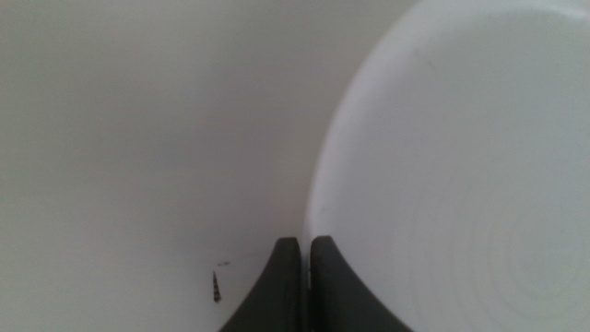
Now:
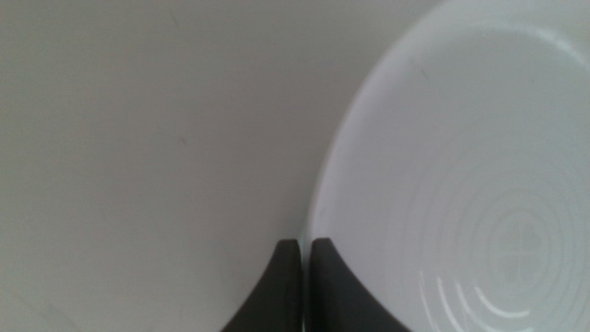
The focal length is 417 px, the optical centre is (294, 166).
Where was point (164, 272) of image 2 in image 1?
out of view
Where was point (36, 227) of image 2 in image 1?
out of view
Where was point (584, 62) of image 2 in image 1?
out of view
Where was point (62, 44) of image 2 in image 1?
out of view
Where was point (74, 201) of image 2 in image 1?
out of view
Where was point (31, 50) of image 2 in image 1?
out of view
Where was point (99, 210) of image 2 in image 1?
out of view
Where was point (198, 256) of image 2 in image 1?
out of view
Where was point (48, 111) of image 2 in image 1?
out of view
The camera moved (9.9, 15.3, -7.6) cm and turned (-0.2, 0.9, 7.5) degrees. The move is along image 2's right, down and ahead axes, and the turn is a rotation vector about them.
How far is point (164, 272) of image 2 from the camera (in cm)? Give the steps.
Same point in image 1: out of view, so can't triangulate
Depth ≈ 21.3 cm
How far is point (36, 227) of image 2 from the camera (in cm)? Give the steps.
Same point in image 1: out of view, so can't triangulate
Depth ≈ 20.1 cm
